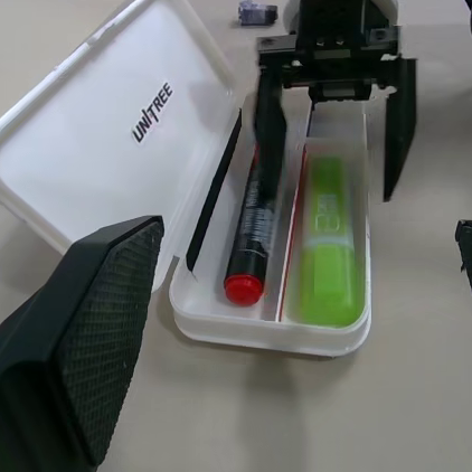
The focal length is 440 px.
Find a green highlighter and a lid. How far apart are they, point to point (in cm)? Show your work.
Green highlighter: at (330, 301), depth: about 17.3 cm
Lid: at (116, 139), depth: about 18.2 cm
Gap across the image: about 10.9 cm
Depth gap = 18.2 - 17.3 = 0.9 cm
Total distance = sqrt(gap across the image^2 + depth gap^2) = sqrt(10.9^2 + 0.9^2) = 10.9 cm
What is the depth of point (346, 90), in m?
0.236
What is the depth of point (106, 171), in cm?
17.3
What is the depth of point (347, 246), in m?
0.192
